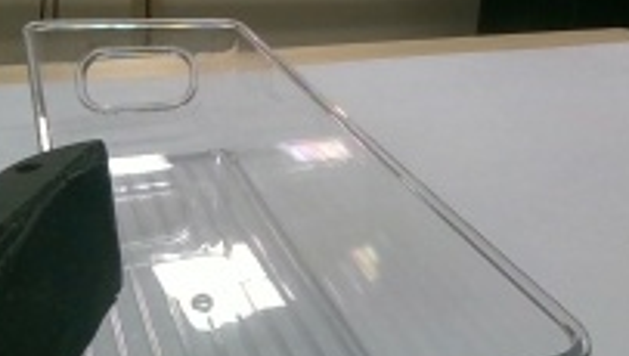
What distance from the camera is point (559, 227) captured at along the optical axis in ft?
1.066

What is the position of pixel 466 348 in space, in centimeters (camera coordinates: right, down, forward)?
(4.2, 4.7, 18.7)

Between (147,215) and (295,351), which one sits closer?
(295,351)

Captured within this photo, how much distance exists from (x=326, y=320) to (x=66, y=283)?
0.178 meters

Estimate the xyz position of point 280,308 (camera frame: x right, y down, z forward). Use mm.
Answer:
(-12, 48, 258)

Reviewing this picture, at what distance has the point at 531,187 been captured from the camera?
360 millimetres

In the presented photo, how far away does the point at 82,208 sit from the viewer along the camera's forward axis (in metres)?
0.086

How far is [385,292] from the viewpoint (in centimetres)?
22.9

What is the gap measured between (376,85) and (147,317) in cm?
28.5

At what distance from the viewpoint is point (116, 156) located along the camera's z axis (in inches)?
13.76

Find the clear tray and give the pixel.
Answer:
(249, 264)

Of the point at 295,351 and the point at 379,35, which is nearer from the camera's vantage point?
the point at 295,351

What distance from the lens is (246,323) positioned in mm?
249

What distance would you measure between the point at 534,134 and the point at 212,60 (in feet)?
0.707

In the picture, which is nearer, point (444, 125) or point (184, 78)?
point (184, 78)

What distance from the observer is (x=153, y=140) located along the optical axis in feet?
1.150

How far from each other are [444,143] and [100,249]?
332 mm

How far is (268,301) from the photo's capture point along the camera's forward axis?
0.857ft
